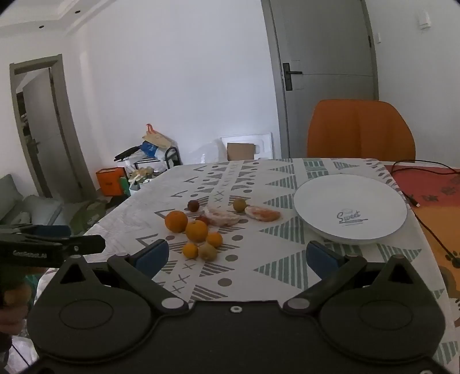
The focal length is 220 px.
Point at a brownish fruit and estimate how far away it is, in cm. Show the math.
Location: (206, 251)
Edges: (199, 246), (215, 258)
Size in pixels = sqrt((215 - 199)**2 + (258 - 246)**2) = 20 px
True size ~ 2.9 cm
Depth = focal length * true size / size in pixels = 220 * 2.9 / 20 = 31.9 cm
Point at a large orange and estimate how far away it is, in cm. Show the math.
Location: (176, 221)
Edges: (171, 231), (181, 211)
Size in pixels = sqrt((181 - 171)**2 + (231 - 211)**2) = 22 px
True size ~ 4.0 cm
Depth = focal length * true size / size in pixels = 220 * 4.0 / 22 = 40.0 cm
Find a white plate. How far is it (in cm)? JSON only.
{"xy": [350, 209], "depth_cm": 35.0}
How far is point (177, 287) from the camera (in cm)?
26.2
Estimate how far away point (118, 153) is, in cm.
225.1
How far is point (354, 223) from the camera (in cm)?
31.5
